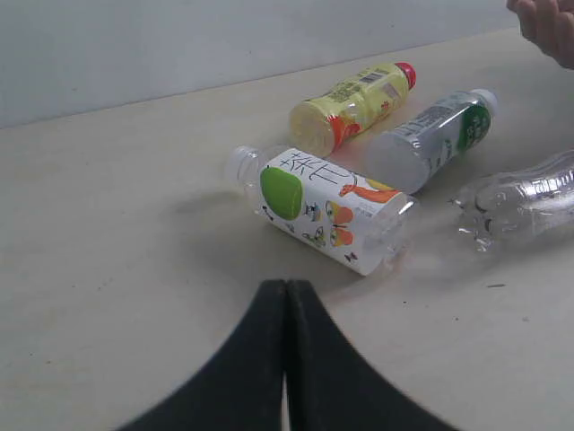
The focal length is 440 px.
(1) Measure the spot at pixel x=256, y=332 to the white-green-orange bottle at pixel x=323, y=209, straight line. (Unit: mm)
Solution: 249 mm
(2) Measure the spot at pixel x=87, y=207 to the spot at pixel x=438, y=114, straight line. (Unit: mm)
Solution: 355 mm
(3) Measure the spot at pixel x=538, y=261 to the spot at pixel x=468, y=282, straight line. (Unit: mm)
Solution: 62 mm
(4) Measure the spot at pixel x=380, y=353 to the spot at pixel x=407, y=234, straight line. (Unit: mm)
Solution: 121 mm
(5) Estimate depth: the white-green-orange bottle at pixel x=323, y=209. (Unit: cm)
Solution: 33.4 cm
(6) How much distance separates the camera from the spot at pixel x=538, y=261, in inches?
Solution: 13.7 in
